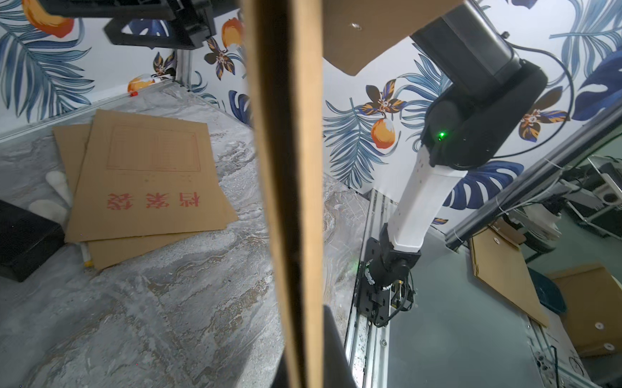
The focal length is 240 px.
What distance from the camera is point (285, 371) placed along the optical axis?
6.5cm

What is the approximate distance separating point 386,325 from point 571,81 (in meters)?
0.628

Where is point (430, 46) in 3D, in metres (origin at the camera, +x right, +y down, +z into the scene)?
(0.130, -0.151, 0.252)

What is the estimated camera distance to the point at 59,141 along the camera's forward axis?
47.5 centimetres

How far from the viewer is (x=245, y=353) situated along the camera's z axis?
38.8 cm

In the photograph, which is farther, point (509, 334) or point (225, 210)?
point (509, 334)

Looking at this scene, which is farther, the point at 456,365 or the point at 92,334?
the point at 456,365

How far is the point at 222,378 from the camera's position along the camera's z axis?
0.359m

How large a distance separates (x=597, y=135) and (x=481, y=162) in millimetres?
445

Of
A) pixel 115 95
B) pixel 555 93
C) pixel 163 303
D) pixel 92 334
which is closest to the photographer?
pixel 92 334

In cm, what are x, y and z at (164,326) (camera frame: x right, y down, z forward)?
(-21.8, 18.4, 37.0)

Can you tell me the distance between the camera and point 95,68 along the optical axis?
555 millimetres

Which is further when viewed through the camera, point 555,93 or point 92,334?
point 555,93

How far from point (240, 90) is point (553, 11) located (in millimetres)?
777

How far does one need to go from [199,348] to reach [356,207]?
50.0cm

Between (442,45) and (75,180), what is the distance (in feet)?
2.005

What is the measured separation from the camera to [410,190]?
40.1 centimetres

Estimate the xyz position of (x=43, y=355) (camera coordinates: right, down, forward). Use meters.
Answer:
(-0.324, 0.184, 0.306)

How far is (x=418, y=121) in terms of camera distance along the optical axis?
0.649m

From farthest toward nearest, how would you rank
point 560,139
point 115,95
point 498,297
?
point 498,297, point 115,95, point 560,139

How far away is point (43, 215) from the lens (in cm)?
39.0

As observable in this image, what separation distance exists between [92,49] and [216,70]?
305mm

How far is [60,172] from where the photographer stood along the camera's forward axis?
1.444 ft
